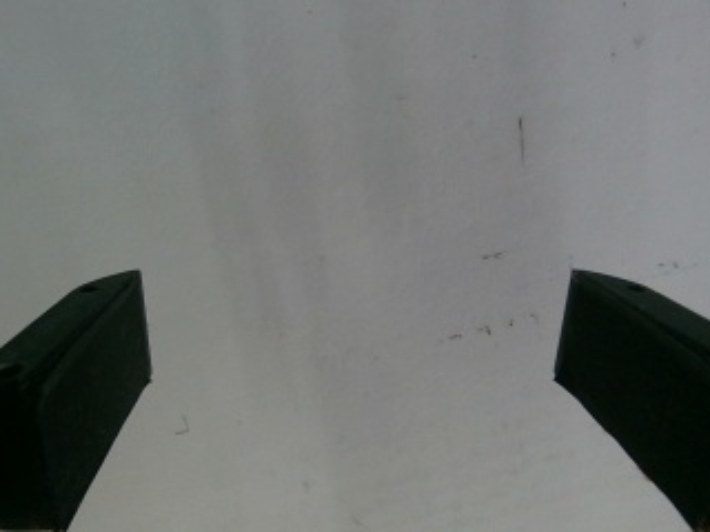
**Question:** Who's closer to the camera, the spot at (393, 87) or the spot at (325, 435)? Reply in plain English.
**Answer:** The spot at (393, 87) is nearer.

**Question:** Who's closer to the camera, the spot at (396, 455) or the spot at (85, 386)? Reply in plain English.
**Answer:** The spot at (85, 386) is nearer.

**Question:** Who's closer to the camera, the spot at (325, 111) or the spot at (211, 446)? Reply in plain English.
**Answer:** The spot at (325, 111) is nearer.

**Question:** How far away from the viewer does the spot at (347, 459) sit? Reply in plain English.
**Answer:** Around 18.5 cm.

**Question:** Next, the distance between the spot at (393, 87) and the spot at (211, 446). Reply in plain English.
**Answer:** I get 14.2 cm.

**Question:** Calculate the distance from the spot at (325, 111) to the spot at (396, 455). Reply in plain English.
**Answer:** ~12.9 cm

